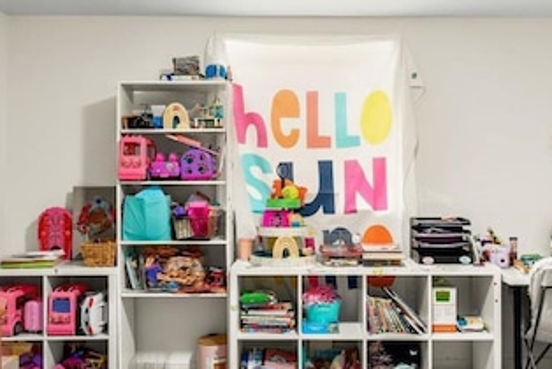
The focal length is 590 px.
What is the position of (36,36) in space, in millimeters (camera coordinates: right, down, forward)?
(-1569, -974, 3913)

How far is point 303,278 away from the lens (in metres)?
3.67

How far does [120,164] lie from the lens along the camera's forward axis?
3452 mm

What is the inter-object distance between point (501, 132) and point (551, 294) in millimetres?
1247

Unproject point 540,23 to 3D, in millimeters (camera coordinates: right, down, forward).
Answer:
(1771, -1075, 3908)

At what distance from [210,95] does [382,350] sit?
1.94 metres

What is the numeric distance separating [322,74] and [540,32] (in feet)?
4.90

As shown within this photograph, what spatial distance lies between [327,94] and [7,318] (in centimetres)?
237

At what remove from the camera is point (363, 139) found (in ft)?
12.7

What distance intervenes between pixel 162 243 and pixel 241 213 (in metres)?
0.57

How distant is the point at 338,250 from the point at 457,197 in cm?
99

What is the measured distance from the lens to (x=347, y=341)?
12.3 ft

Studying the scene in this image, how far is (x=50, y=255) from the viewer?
355 cm

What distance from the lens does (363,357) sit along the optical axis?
3416 mm

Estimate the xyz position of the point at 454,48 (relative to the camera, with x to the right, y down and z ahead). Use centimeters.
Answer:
(120, -91, 392)

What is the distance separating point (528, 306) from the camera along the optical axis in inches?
145

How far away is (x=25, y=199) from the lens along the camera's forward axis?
3.92 meters

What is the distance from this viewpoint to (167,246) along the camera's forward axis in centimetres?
368
